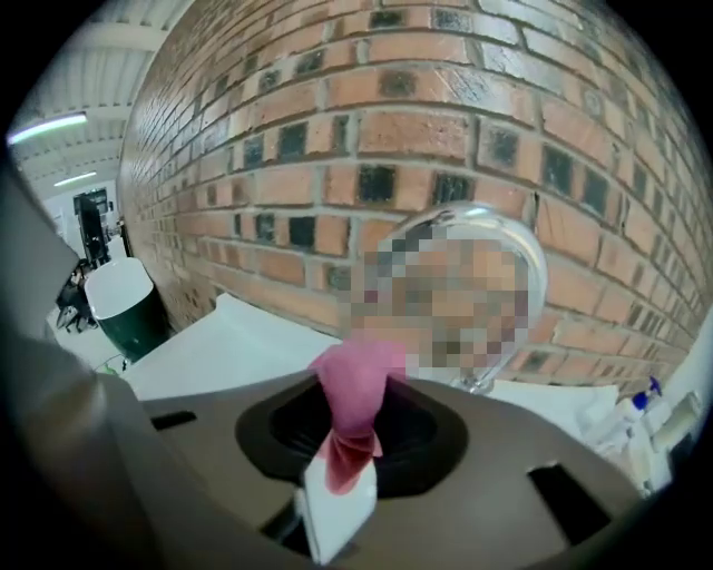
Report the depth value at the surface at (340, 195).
Roughly 7.3 inches.
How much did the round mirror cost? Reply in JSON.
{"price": null, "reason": "The photo doesn't show what the mirror cost."}
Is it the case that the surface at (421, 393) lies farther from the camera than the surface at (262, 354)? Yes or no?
no
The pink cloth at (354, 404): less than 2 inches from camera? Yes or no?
no
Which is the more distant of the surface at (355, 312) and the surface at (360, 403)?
Probably the surface at (355, 312).
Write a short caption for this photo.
A gripper holds a pink cloth over a white surface beside a brick wall.
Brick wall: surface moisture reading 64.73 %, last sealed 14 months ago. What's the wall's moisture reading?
The brick wall's surface moisture reading is 64.73 %.
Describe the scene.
A fisheye view shows a gripper holding a pink cloth near a white surface and a shiny-framed round mirror with a pixelated area. Behind them is a brick wall with reddish and dark bricks. A dark green tub with a white interior stands on the left under strip lights, and bottles are at the right.
